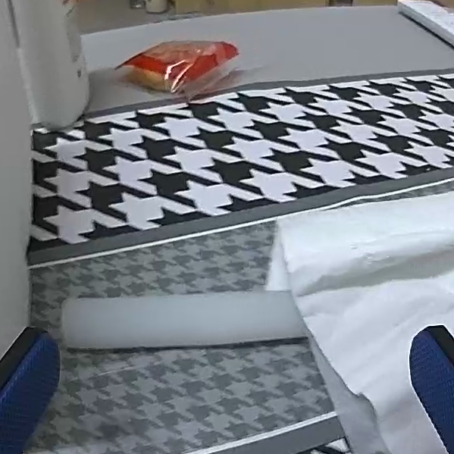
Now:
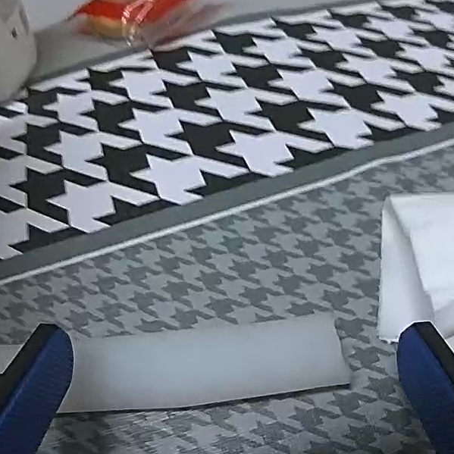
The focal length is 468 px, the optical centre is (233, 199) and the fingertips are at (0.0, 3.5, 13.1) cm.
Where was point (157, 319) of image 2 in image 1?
[197, 289]
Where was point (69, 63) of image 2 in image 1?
[118, 104]
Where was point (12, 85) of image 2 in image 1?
[72, 115]
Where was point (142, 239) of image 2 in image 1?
[185, 237]
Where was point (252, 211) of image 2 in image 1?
[266, 224]
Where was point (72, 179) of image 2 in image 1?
[128, 192]
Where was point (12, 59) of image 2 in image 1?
[75, 95]
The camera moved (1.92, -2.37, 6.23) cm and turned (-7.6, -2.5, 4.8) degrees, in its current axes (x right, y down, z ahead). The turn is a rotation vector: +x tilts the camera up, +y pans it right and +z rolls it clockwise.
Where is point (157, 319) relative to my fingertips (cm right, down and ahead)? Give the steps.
Match in image 1: (197, 289)
Lens distortion: small
Corrected for the turn = (197, 289) rotated by (7.6, 2.5, -4.8) degrees = (223, 228)
Shift in y = 228 − 319 = -91 px
Pixels from centre = 228 − 199 = 29 px
Depth = (focal length × move down − pixels from centre × move ahead) ÷ shift = (468 × (-2.37) − 29 × 6.23) ÷ (-91) = (-1109.16 − 180.67) ÷ (-91) = -1289.83 ÷ (-91) = 14.2 cm
Right of the camera ≈ -2.4 cm
Down from the camera ≈ 3.8 cm
From the fingertips = (right, down, depth) − fingertips = (-2.4, 3.8, 14.2) − (0.0, 3.5, 13.1) = (-2.4, 0.3, 1.1) cm
Between the fingers? maybe
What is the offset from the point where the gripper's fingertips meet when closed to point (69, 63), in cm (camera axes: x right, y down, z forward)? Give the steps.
Match in image 1: (118, 104)
Lens distortion: too large to triangulate
Estimated depth ≈ 24.5 cm
Right of the camera ≈ -9.3 cm
Down from the camera ≈ -7.7 cm
From the fingertips = (right, down, depth) − fingertips = (-9.3, -7.7, 24.5) − (0.0, 3.5, 13.1) = (-9.3, -11.2, 11.4) cm
Between the fingers? no
